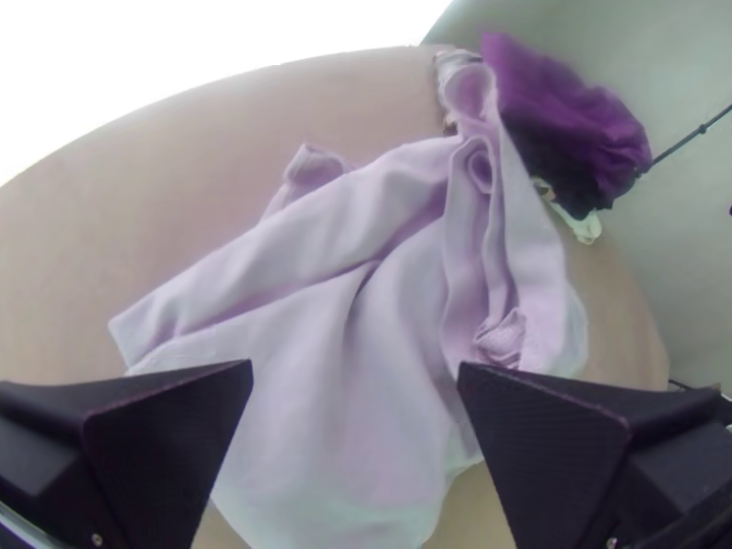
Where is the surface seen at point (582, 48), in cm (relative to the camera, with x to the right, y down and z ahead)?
(98.4, -102.2, 111.0)

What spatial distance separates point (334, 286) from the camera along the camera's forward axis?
0.503ft

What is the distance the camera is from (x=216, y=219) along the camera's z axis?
0.21 meters

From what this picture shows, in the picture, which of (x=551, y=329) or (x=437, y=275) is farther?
(x=437, y=275)

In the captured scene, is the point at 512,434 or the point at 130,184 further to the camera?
the point at 130,184

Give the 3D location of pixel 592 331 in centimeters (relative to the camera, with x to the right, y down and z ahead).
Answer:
(28.3, 7.0, 36.8)

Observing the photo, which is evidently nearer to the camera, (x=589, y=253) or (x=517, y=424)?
(x=517, y=424)

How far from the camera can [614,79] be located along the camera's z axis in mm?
1100

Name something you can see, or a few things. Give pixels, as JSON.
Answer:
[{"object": "cloth", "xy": [327, 408]}]

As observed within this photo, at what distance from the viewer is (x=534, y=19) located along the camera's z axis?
1.15 meters

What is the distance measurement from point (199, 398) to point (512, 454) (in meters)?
0.08

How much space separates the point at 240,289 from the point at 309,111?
20.8cm

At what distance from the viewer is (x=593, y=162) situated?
36.3 centimetres

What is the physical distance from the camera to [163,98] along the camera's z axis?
0.23 meters

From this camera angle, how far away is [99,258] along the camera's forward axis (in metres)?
0.17

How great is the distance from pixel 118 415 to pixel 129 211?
188mm

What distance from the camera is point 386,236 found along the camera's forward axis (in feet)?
0.55

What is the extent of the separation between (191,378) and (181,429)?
1.2 centimetres
